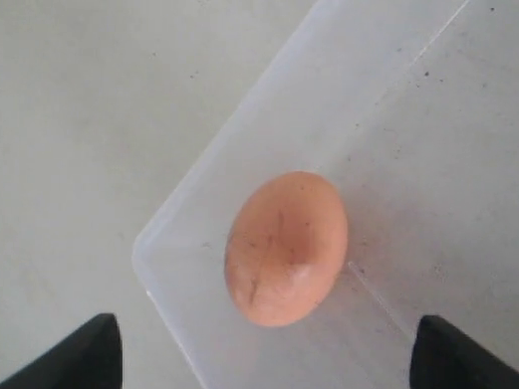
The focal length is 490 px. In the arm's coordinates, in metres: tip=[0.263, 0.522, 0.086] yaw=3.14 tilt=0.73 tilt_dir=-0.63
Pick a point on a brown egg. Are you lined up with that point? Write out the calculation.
Brown egg: at (286, 248)
Where the gripper would land if lowered straight down: (389, 313)
Gap right in the picture ≈ -0.017 m
Gap up in the picture ≈ 0.024 m
Picture right, in the arm's axes = (cos(yaw), sin(yaw)) = (cos(3.14), sin(3.14)) = (-1.000, 0.002)
Picture up, in the arm's axes = (-sin(yaw), cos(yaw)) = (-0.002, -1.000)
Move = gap right · picture right + gap up · picture up = -0.017 · (-1.000, 0.002) + 0.024 · (-0.002, -1.000) = (0.017, -0.024) m
New position = tip + move = (0.263, 0.522) + (0.017, -0.024) = (0.280, 0.498) m
Length of the move = √(0.017² + (-0.024)²) = 0.029 m
Lined up (within 0.02 m)? 0.029 ≥ 0.02, so no
